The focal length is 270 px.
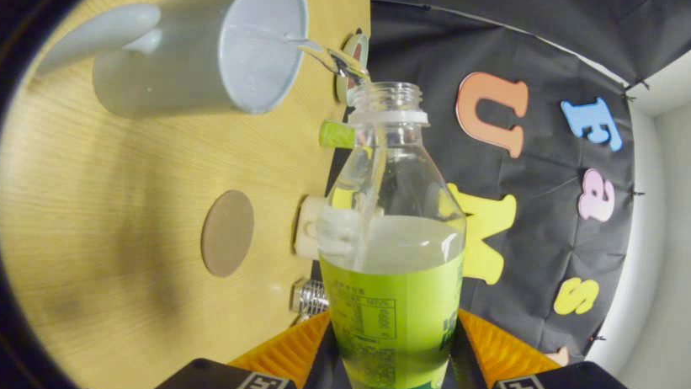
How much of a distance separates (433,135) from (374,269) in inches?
31.30

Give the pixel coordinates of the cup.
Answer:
(206, 51)

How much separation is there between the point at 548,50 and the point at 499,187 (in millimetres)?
786

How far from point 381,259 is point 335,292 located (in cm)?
2.8

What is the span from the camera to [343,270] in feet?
0.31

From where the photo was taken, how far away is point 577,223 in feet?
2.48

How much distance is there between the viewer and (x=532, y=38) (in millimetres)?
758

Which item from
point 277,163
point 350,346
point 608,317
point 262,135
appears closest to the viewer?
point 350,346

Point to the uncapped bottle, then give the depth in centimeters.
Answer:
(391,267), 8.6 centimeters

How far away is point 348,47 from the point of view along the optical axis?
1.885 ft

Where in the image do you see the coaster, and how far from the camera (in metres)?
(227, 232), 0.337 metres

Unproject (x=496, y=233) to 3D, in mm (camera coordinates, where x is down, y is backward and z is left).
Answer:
(150, -796, -501)

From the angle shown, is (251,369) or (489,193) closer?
(251,369)

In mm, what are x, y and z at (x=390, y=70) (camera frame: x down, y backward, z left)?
(-470, -796, -129)

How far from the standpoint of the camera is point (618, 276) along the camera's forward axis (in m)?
0.71

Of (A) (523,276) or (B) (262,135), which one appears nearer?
(B) (262,135)

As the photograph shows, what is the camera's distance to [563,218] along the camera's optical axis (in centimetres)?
76.2

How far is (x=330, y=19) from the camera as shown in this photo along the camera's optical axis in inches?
17.43

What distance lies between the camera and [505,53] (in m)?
0.77

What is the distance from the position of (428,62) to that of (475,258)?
2.569 feet
